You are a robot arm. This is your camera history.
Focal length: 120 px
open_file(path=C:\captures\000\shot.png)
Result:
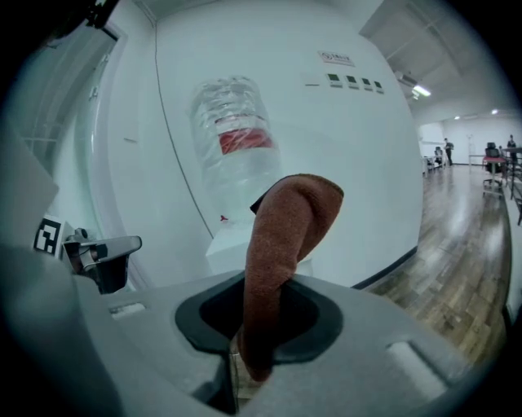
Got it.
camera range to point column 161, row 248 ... 56 centimetres
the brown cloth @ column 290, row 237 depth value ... 8 centimetres
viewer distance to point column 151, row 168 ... 48 centimetres
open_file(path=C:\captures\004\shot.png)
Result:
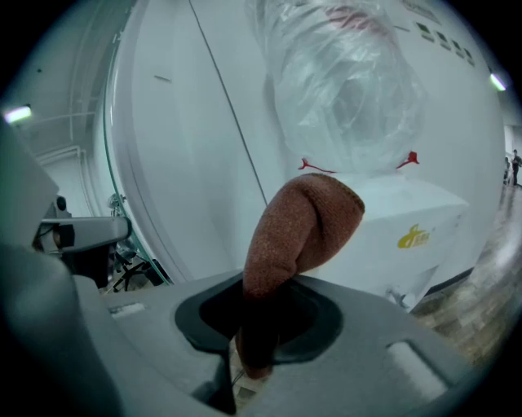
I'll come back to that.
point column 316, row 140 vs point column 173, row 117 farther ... Point column 173, row 117
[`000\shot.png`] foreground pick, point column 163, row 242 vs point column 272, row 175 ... Point column 272, row 175
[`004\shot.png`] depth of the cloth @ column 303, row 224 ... 7 centimetres
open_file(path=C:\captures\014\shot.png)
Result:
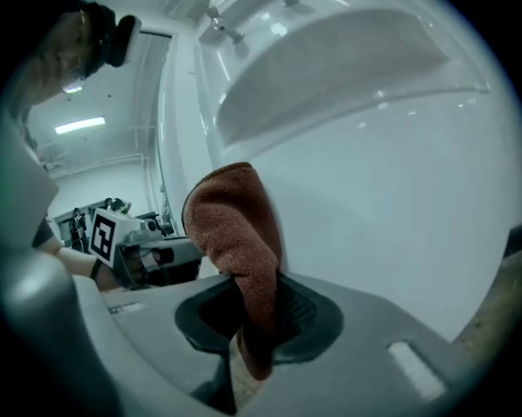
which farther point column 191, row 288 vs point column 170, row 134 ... Point column 170, row 134
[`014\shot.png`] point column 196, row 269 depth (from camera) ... 17 centimetres
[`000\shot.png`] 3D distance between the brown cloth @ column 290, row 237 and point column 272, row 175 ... 25 centimetres
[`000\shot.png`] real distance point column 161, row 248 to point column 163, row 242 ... 5 centimetres
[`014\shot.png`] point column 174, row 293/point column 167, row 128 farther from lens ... Point column 167, row 128
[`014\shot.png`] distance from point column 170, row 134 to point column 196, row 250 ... 62 centimetres
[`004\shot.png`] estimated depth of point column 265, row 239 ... 8 centimetres
